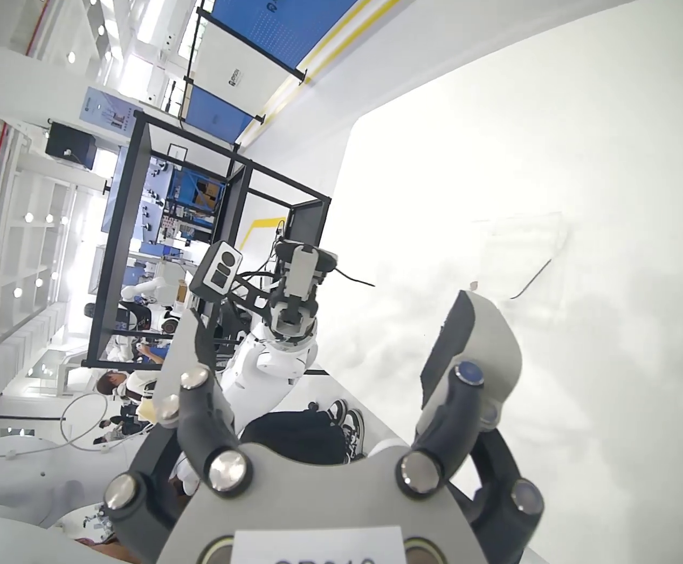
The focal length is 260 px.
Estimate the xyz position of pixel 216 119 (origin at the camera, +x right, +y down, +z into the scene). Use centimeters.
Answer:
(-241.0, -309.3, 477.2)

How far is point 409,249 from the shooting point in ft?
1.469

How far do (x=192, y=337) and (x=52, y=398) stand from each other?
5.661m

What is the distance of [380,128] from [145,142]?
81.3 cm

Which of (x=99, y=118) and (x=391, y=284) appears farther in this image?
(x=99, y=118)

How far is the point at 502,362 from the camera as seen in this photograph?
0.259 ft

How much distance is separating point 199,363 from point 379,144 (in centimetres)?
62.1

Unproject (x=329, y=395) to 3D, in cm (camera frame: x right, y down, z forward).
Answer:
(-7.1, 59.8, 133.0)

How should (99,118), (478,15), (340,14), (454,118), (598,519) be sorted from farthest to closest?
(99,118) > (340,14) > (478,15) > (454,118) > (598,519)

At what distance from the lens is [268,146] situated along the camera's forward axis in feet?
13.593

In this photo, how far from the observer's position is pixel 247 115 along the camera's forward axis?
183.19 inches

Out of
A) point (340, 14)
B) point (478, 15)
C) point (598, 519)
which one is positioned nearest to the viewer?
point (598, 519)

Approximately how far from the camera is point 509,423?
0.278m

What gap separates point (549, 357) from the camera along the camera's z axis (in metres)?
0.264

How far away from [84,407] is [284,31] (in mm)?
5863

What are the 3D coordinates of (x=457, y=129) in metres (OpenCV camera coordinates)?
(0.193, -0.250, 0.425)

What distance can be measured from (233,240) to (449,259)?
2.656ft

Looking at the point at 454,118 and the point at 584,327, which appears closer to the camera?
the point at 584,327

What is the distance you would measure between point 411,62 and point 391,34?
1.958 feet

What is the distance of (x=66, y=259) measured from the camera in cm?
408.6

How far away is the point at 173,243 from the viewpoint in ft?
14.337

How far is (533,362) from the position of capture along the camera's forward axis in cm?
27.4

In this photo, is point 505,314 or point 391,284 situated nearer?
point 505,314
